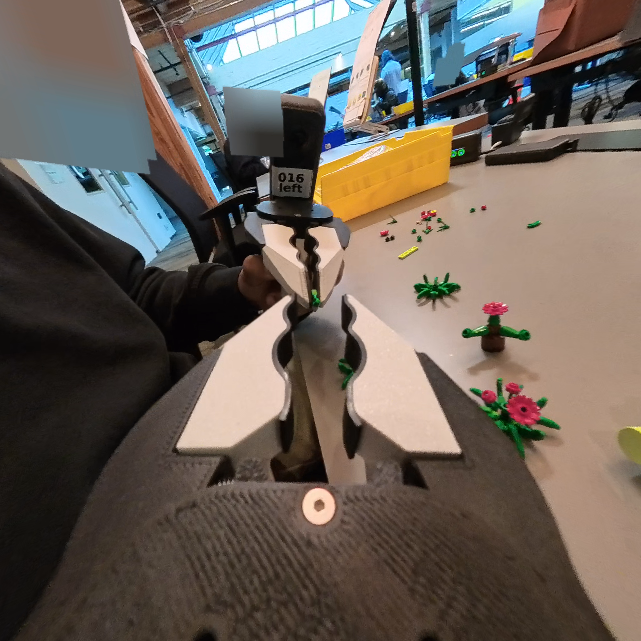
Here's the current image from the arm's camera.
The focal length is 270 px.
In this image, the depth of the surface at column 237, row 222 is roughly 1.54 meters.
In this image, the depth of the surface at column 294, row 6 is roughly 4.99 meters.
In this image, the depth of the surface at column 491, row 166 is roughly 0.58 meters.
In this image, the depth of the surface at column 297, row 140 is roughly 0.23 meters.
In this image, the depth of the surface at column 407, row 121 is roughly 4.04 meters.
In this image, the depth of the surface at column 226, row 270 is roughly 0.33 meters.
